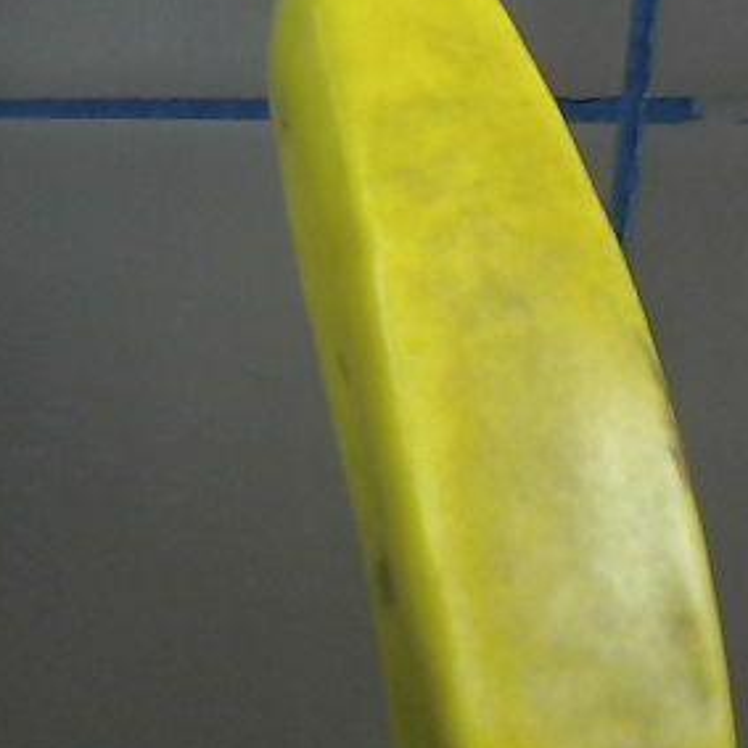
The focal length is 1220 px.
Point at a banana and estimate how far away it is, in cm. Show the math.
Pixel: (543, 603)
Edges: (338, 435), (660, 374)
Size in the image = √((660 − 338)² + (435 − 374)²) = 328 px
Real size ≈ 3.9 cm
Distance = focal length × real size ÷ size in the image = 1220 × 3.9 ÷ 328 = 14.5 cm
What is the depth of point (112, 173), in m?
0.57
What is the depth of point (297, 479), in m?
0.49
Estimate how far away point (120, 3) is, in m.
0.58
